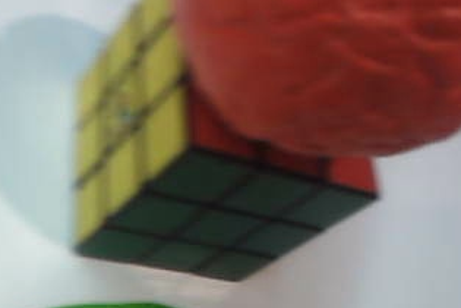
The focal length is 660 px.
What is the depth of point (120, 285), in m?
0.180
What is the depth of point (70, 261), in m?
0.175
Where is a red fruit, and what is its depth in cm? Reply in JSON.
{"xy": [350, 24], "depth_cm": 9.8}
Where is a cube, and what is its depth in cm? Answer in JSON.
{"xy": [180, 194], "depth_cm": 15.1}
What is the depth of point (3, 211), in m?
0.170
